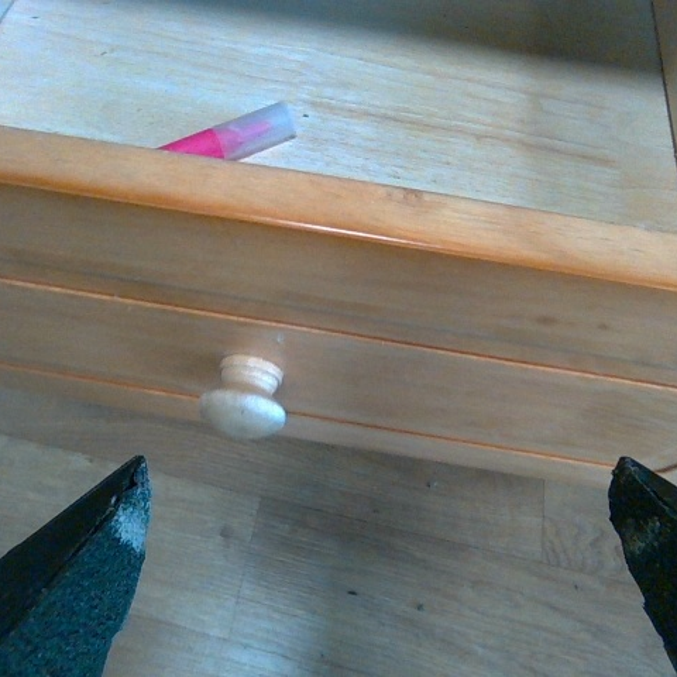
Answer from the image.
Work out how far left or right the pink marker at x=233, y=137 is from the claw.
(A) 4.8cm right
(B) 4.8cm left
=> B
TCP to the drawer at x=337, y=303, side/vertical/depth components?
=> 0.5cm left, 1.5cm up and 3.7cm forward
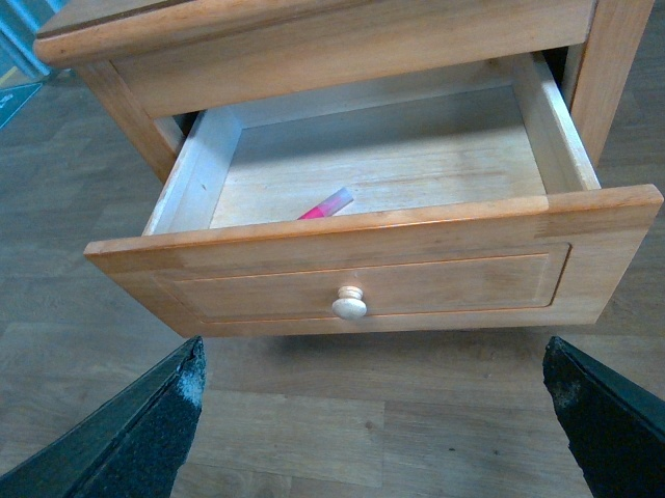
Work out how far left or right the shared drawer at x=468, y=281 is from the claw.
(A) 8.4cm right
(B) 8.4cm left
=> A
